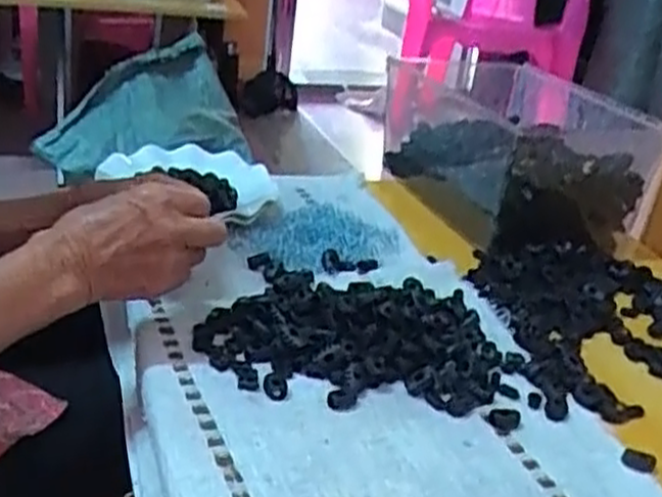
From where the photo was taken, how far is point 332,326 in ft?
2.049

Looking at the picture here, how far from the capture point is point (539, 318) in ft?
2.357

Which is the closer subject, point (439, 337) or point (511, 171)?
point (439, 337)

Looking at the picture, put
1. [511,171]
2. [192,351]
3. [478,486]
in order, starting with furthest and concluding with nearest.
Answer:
[511,171] > [192,351] > [478,486]

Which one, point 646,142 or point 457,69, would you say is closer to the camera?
point 646,142

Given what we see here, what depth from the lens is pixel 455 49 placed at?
2.444 meters

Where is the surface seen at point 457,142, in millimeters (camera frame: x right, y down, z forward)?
(154, -129, 1008)

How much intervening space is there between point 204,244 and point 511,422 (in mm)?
254

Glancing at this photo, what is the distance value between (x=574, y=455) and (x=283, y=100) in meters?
2.089

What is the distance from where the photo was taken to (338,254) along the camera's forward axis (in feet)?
2.493

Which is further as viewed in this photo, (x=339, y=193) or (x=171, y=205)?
(x=339, y=193)

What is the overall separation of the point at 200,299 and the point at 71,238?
161mm

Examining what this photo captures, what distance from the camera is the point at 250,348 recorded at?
2.016ft

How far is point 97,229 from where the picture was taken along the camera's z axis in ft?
1.830

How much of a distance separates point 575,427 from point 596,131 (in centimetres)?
42.0

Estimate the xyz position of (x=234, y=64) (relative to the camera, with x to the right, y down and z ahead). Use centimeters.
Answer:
(-26.2, -49.8, 220.9)

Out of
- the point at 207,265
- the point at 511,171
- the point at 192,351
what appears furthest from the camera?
the point at 511,171

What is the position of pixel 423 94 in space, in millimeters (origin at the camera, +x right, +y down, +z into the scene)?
(292, -487, 2608)

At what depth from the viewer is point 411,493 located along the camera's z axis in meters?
0.518

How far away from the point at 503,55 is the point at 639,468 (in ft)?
6.761

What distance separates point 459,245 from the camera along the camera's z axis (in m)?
0.867

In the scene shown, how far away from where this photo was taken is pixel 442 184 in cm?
94.2

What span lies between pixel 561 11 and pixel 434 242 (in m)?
1.725
